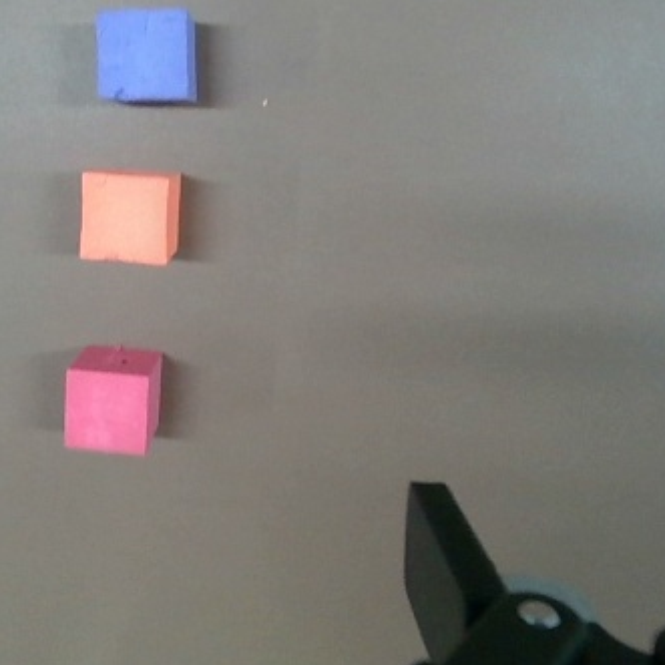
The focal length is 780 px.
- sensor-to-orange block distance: 530 millimetres
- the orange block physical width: 65 millimetres
